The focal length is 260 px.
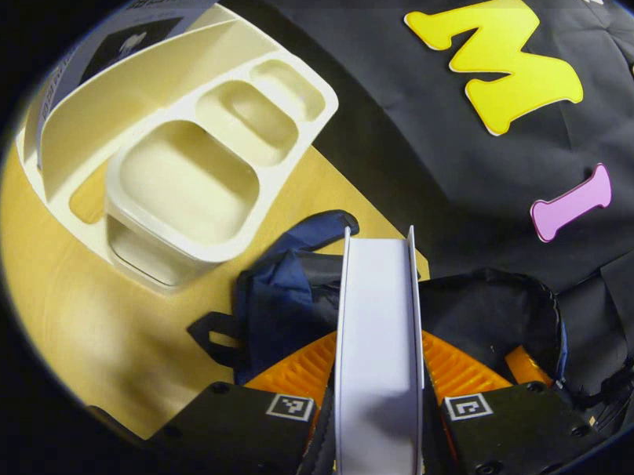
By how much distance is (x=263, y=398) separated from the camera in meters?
0.072

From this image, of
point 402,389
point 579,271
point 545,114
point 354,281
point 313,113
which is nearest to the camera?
point 402,389

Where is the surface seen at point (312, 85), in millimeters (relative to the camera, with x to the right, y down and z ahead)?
(-16, -174, 210)

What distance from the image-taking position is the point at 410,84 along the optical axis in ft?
1.125

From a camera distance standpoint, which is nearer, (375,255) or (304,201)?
(375,255)

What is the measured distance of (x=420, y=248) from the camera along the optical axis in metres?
0.663

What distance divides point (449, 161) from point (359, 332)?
47.1cm

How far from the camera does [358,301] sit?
121mm

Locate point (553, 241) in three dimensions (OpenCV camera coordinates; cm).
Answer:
(62.8, 2.0, 44.4)

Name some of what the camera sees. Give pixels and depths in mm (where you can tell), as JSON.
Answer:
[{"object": "cream bookshelf", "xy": [141, 102]}, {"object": "pale book", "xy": [379, 369], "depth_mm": 94}]

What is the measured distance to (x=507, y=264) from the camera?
575 millimetres

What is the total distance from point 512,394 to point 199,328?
0.272 meters

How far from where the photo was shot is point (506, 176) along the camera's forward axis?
0.409 metres

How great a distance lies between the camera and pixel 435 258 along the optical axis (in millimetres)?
675

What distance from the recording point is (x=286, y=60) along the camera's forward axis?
0.631 ft

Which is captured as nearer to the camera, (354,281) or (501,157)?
(354,281)

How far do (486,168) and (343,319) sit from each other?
0.501 metres

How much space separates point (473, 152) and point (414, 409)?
513 millimetres
